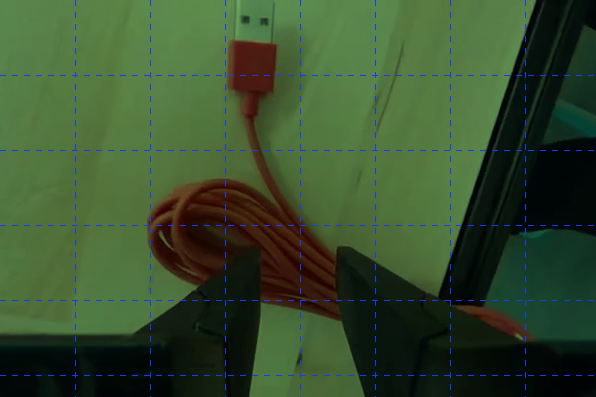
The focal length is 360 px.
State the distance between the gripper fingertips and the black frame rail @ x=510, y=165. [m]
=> 0.106 metres
